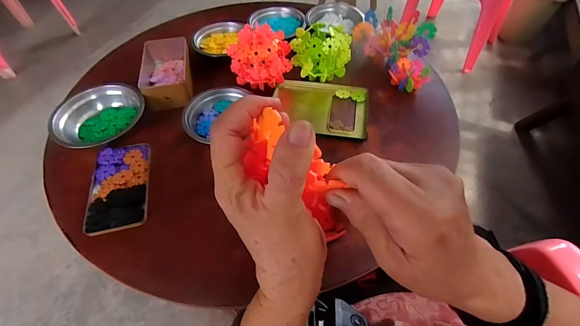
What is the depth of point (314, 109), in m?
0.603
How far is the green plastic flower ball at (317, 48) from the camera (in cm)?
62.2
